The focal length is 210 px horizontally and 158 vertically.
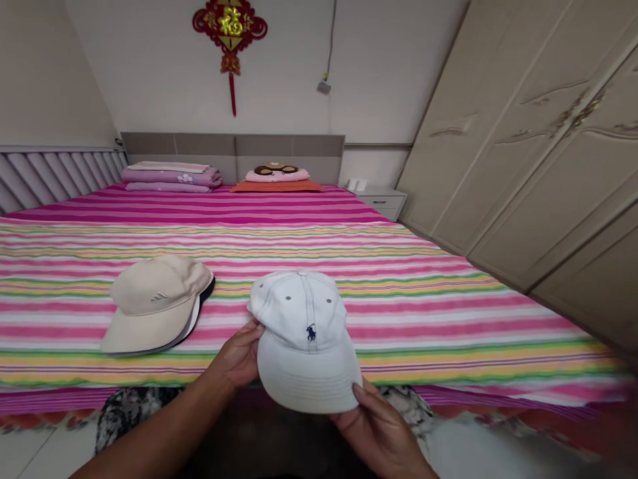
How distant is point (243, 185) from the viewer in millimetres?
1542

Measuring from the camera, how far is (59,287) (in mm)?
419

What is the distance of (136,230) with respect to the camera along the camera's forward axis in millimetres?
776

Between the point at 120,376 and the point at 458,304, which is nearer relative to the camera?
the point at 120,376

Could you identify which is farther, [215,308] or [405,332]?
[405,332]

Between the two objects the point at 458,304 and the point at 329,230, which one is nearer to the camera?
the point at 458,304

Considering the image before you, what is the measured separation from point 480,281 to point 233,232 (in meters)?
0.848

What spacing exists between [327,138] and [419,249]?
1693 mm

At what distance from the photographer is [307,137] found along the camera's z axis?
1957 millimetres

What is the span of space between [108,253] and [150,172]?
128.4cm

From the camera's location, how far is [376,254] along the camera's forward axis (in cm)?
77.4

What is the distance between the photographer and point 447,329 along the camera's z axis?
1.685 feet

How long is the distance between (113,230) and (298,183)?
4.169 ft

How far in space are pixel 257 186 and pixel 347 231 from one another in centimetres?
97.3

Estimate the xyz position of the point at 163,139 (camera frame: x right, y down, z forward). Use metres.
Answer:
(-1.367, -1.188, 1.624)

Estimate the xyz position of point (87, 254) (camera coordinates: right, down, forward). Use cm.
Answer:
(-78.8, 6.6, 56.5)

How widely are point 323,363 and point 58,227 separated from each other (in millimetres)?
1307

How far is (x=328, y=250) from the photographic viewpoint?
0.773m

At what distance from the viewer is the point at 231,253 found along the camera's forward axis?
66.9 cm

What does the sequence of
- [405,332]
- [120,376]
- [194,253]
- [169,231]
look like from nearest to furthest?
[120,376], [405,332], [194,253], [169,231]

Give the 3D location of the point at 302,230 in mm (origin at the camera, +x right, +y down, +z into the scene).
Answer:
(-76, -52, 937)

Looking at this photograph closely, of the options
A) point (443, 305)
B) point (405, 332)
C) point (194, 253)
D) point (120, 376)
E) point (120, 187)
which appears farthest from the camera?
point (120, 187)

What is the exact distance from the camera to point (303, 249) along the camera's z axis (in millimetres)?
756
